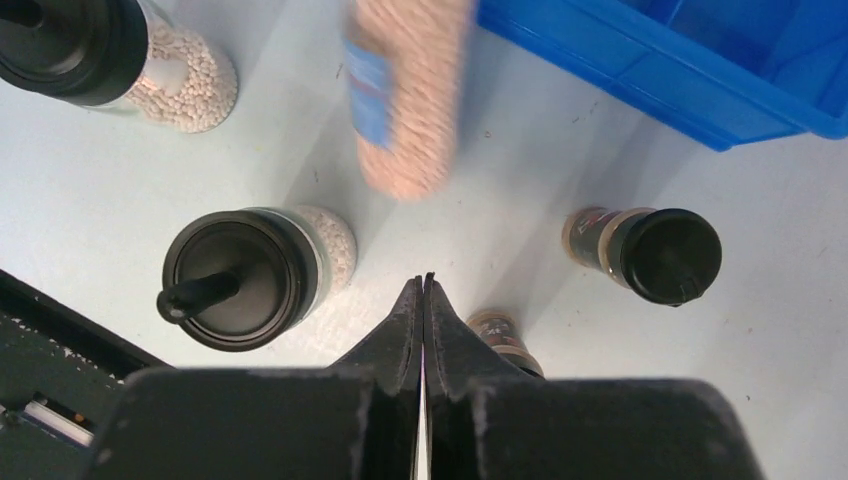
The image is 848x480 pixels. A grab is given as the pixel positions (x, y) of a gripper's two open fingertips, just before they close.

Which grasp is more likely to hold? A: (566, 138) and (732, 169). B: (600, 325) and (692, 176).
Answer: B

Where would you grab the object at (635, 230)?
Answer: [[623, 311], [660, 186]]

